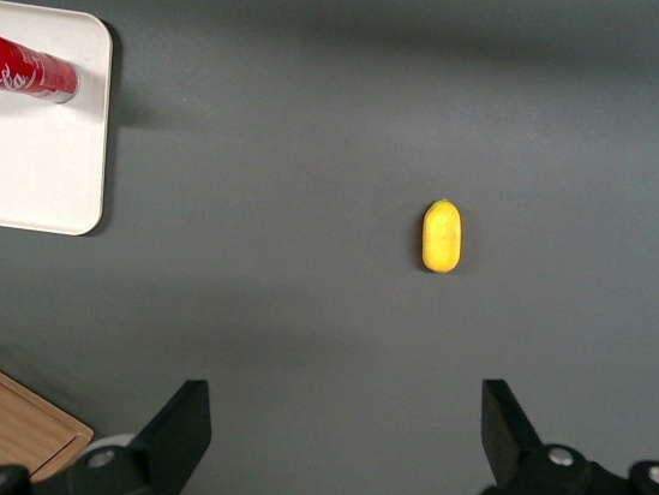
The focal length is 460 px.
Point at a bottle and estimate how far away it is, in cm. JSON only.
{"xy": [28, 67], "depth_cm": 47.7}
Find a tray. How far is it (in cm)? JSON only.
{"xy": [40, 170], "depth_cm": 56.6}
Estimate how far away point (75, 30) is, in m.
0.55
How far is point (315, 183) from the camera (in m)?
0.57
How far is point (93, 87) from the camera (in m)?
0.56
